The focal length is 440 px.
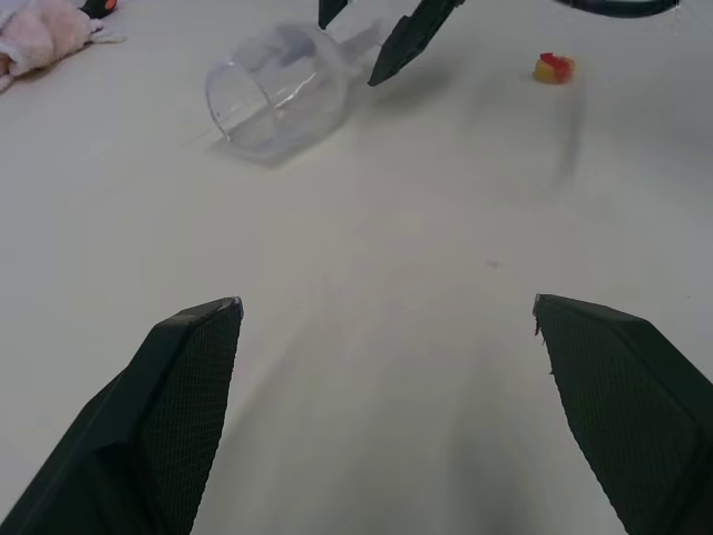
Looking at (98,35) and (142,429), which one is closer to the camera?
(142,429)

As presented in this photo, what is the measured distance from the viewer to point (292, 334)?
197mm

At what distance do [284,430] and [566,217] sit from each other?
182mm

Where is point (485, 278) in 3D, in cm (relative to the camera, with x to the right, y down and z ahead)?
(6.1, 0.3, 20.9)

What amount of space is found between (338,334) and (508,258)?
0.093 metres

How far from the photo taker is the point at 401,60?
0.919ft

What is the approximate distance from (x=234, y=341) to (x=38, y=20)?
54.0 cm

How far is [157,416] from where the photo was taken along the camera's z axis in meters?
0.062

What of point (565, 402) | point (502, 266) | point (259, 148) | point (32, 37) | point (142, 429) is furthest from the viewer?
point (32, 37)

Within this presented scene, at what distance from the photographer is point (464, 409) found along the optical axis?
15.4 centimetres

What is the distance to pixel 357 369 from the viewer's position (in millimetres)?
181

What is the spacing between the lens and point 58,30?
460 mm

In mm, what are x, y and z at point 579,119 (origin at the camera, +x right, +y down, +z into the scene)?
(158, -108, 308)

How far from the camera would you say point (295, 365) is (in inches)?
7.28

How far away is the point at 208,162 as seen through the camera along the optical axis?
0.305m

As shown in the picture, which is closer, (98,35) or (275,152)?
(275,152)

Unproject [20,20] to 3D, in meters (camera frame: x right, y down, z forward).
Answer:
(-0.342, -0.258, 0.445)

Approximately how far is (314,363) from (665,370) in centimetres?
13.8

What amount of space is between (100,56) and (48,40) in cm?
4.8

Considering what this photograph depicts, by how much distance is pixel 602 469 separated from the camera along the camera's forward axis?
78 millimetres

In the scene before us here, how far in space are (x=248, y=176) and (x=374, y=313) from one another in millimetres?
143

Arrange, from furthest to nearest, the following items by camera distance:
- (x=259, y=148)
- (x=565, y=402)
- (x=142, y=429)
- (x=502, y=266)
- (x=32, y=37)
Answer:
1. (x=32, y=37)
2. (x=259, y=148)
3. (x=502, y=266)
4. (x=565, y=402)
5. (x=142, y=429)

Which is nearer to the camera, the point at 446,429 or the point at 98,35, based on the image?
the point at 446,429
